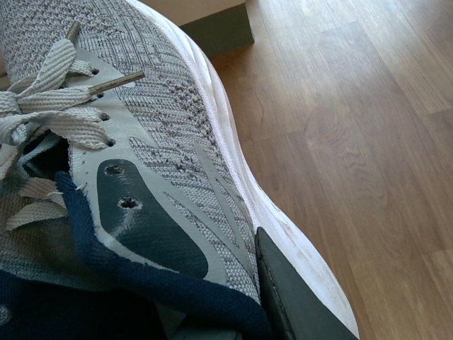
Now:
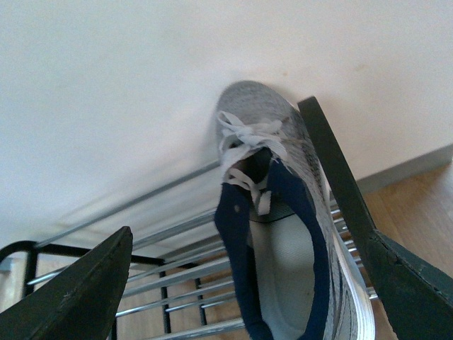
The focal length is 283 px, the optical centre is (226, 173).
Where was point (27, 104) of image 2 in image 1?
out of view
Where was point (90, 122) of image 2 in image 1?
out of view
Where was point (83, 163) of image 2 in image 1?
out of view
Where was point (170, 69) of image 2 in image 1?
out of view
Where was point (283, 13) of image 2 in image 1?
out of view
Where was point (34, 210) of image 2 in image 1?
out of view
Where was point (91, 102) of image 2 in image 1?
out of view
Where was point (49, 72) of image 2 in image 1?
out of view
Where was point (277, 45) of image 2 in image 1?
out of view
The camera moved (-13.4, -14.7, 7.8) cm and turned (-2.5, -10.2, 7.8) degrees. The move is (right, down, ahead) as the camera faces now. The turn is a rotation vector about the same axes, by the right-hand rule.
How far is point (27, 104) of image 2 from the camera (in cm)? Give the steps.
Match in image 1: out of view, so can't triangulate
Depth by eye ≈ 26.8 cm
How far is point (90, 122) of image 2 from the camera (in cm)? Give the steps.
Match in image 1: out of view, so can't triangulate
Depth by eye ≈ 30.3 cm
